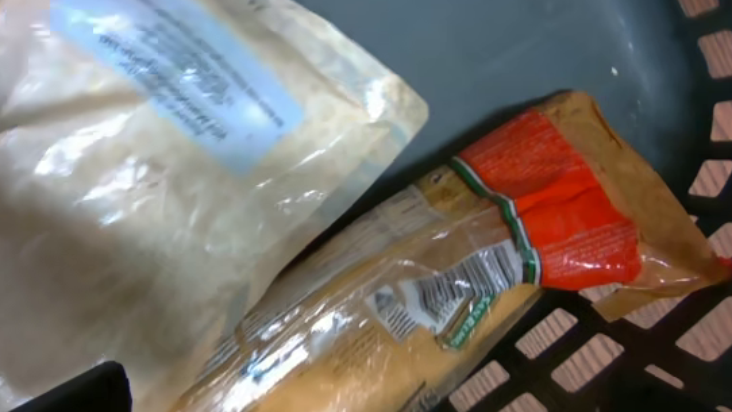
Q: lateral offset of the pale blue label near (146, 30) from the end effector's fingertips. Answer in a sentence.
Seen from the wrist camera, the pale blue label near (146, 30) is offset from the fingertips by 6.3 cm to the left.
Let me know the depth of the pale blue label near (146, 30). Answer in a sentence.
As far as I can tell, the pale blue label near (146, 30) is 13.3 cm from the camera.
